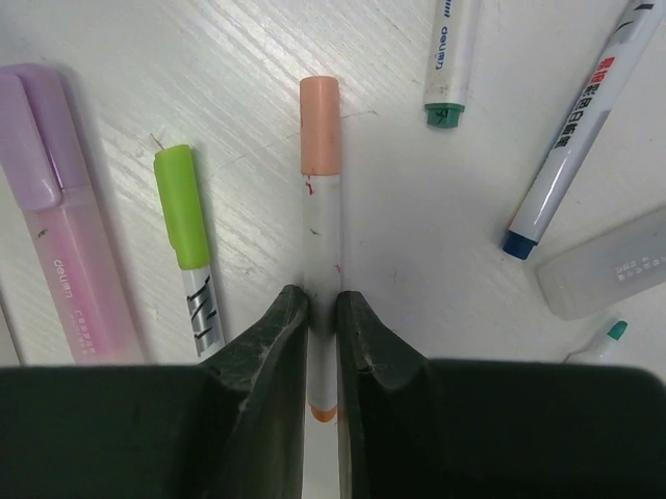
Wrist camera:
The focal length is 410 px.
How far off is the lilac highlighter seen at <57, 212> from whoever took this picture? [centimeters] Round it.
13 centimetres

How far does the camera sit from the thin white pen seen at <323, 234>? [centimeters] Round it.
13 centimetres

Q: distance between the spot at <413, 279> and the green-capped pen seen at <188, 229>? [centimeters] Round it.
8 centimetres

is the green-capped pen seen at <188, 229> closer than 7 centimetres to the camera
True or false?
false

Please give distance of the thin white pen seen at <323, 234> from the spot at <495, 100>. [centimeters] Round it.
7 centimetres

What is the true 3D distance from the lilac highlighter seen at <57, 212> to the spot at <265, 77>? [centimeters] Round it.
8 centimetres

